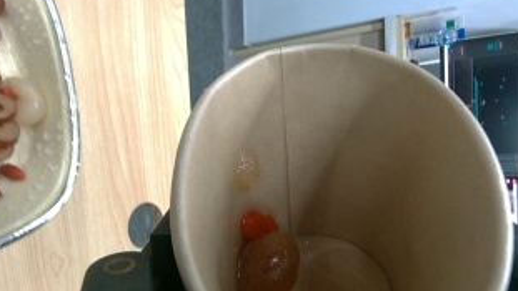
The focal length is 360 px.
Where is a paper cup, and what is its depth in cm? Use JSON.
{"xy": [333, 142], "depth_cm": 12.1}
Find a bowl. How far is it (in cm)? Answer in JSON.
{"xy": [29, 54], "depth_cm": 17.6}
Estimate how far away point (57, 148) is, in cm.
17.8
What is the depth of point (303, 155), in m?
0.124
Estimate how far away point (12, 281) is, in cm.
26.9
